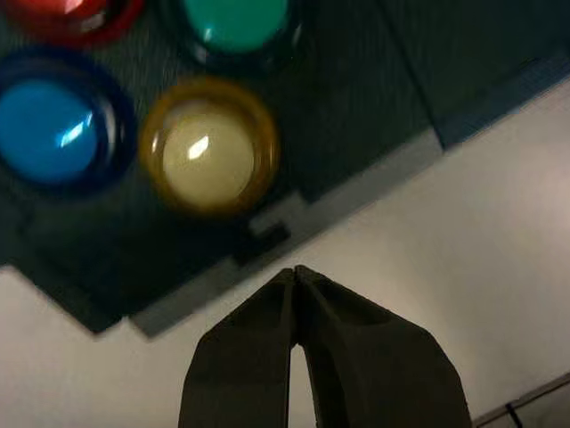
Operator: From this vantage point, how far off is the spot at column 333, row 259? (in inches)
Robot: ~8.7 inches.
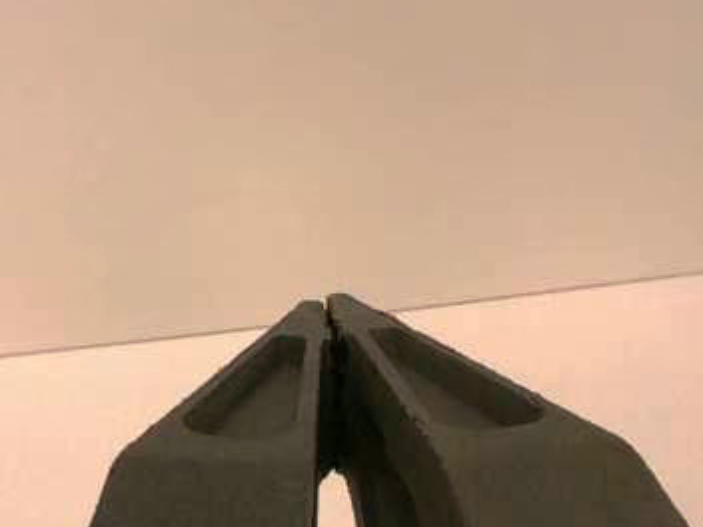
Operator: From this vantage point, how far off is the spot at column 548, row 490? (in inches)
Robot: ~3.2 inches.
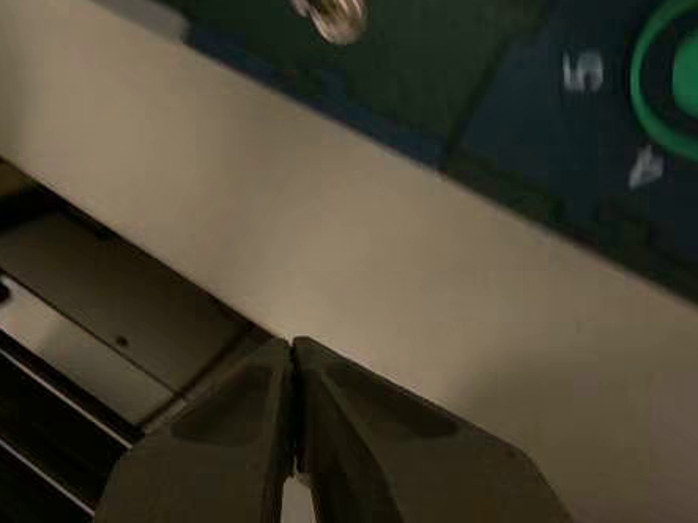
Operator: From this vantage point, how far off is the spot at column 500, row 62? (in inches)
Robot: ~8.0 inches.
